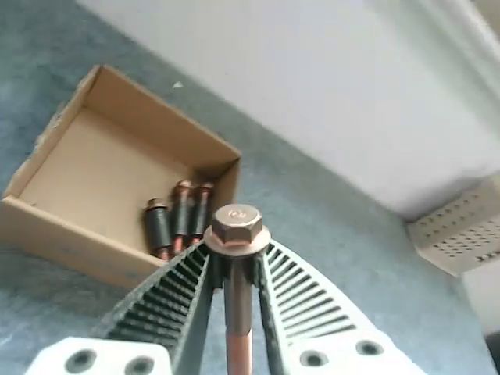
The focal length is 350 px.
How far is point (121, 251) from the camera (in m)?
0.223
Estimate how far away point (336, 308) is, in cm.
8.9
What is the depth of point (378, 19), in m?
0.408
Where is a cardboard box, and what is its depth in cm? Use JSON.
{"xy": [119, 148], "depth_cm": 32.9}
